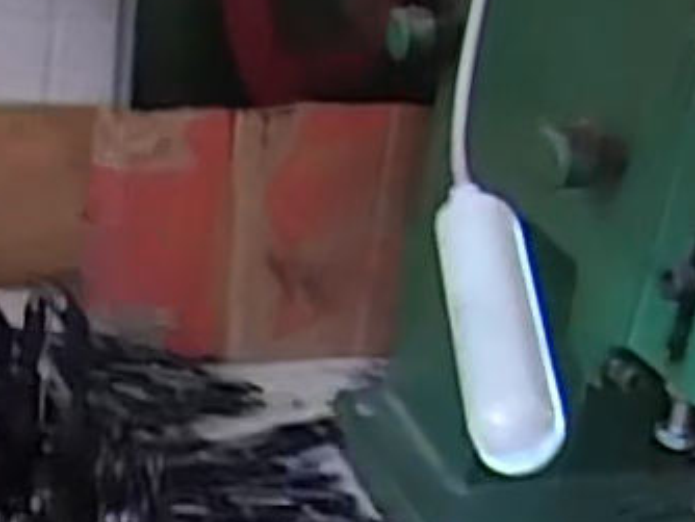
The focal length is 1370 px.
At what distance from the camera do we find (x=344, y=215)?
71.6 centimetres

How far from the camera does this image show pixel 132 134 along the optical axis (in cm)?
66.5

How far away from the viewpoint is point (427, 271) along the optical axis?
2.203 feet

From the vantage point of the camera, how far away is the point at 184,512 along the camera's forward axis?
576mm

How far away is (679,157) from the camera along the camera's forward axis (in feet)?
1.498

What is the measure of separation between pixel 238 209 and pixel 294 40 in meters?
0.173

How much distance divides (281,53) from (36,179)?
0.177 m

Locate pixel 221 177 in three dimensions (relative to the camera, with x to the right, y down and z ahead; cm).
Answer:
(-6.4, -4.2, 69.0)

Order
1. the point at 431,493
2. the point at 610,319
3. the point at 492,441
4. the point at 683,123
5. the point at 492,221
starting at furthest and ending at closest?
the point at 431,493 → the point at 610,319 → the point at 683,123 → the point at 492,221 → the point at 492,441

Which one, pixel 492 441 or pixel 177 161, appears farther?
pixel 177 161

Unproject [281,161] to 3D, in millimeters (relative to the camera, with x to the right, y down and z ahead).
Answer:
(-33, -50, 690)

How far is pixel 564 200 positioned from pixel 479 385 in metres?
0.168

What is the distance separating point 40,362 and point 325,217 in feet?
1.496

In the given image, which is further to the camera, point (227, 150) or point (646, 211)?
point (227, 150)

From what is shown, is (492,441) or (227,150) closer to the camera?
(492,441)

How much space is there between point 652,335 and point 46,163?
1.273 feet

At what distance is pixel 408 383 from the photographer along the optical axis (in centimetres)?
66.9

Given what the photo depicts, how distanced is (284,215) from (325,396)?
0.100 m

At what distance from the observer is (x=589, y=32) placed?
531 millimetres

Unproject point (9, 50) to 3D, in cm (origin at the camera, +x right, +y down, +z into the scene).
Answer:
(-18.7, -11.6, 74.7)

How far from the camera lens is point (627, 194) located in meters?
0.481

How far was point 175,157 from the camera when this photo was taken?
0.675 metres

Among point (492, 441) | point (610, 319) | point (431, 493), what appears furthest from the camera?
point (431, 493)
